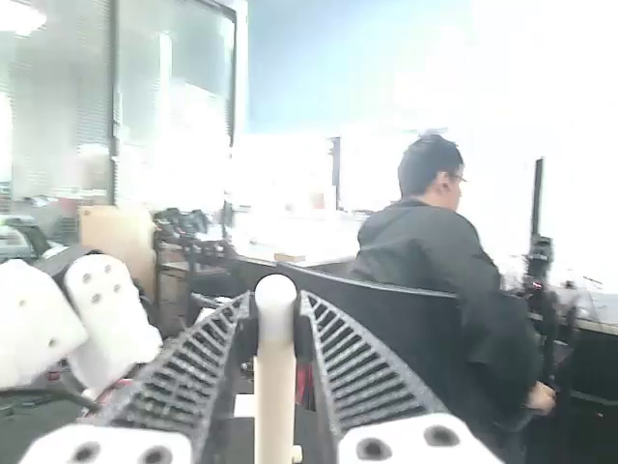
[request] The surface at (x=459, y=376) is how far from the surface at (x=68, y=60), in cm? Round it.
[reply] About 310 cm, straight-line.
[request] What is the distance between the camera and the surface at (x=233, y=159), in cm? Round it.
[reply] Somewhere near 358 cm.
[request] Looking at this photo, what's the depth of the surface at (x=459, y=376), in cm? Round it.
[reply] Close to 80 cm.
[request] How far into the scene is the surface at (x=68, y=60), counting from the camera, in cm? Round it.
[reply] It's about 284 cm away.
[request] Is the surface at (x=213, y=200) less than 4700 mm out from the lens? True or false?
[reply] true
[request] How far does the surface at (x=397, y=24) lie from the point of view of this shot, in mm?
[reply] The camera is 2738 mm from the surface at (x=397, y=24).
